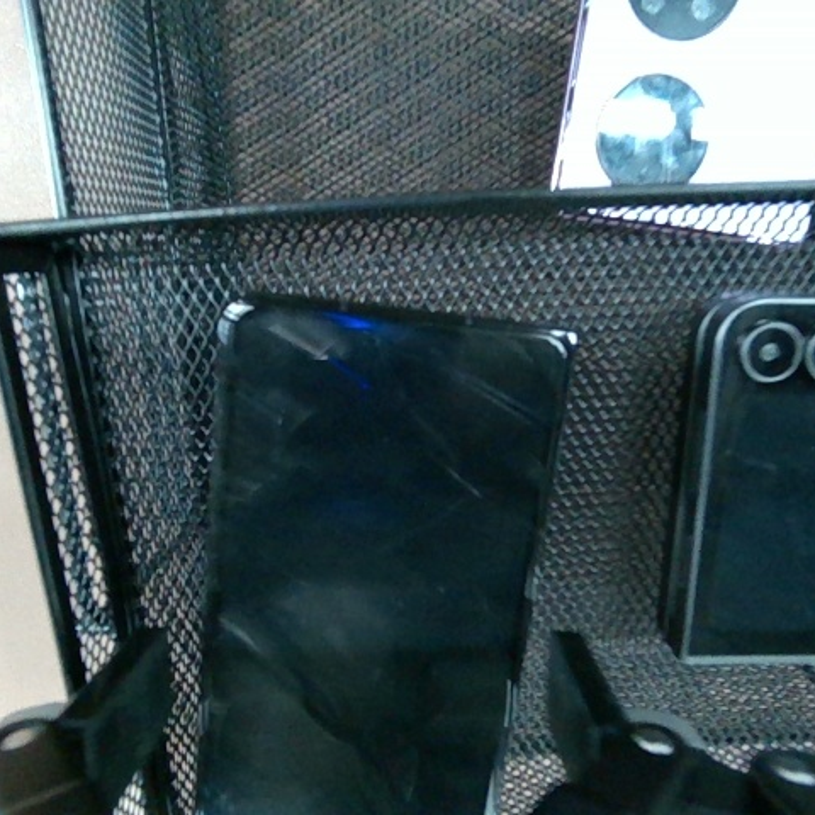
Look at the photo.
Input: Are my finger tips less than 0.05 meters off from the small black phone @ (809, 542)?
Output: No.
